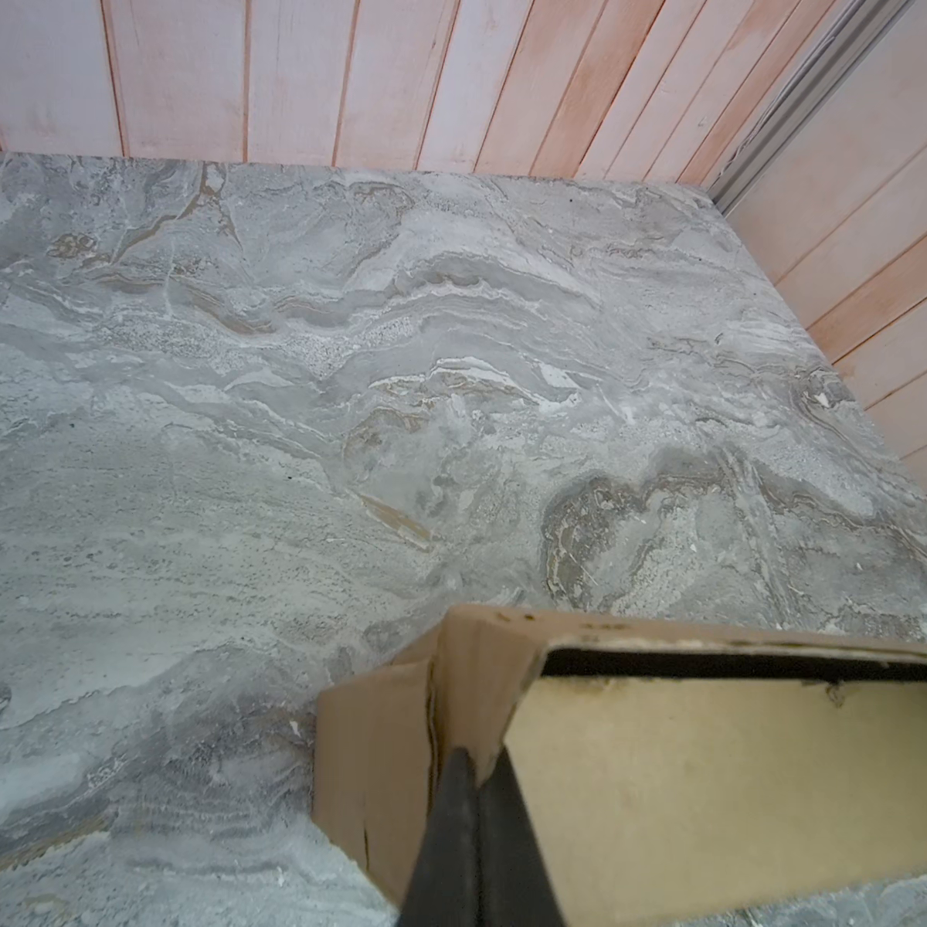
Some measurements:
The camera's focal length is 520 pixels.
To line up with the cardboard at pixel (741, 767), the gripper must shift right.
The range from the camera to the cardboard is 5.2 in.
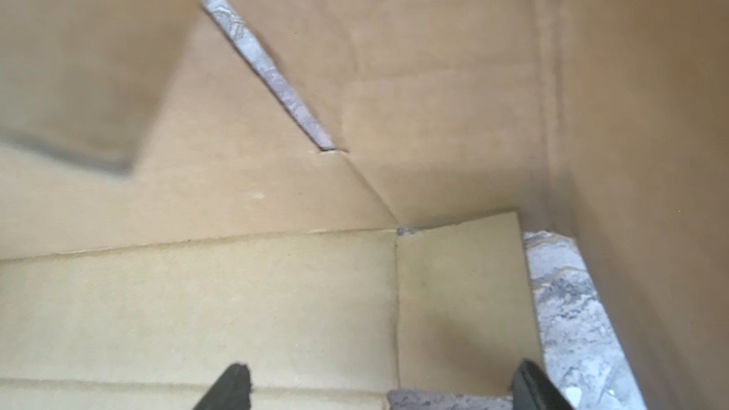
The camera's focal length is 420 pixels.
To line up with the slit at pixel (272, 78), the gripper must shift left.
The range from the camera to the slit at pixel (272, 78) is 3.4 in.
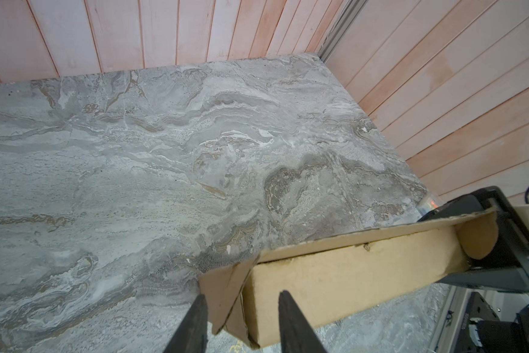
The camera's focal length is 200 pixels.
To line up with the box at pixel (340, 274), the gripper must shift right.
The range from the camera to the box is 6.5 in.
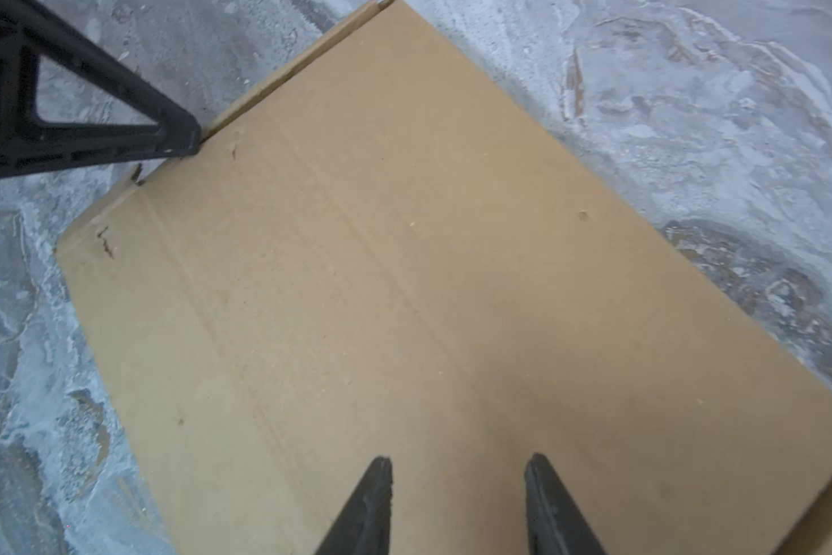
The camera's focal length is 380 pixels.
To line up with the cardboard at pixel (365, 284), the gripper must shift left.
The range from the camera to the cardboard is 6.3 in.
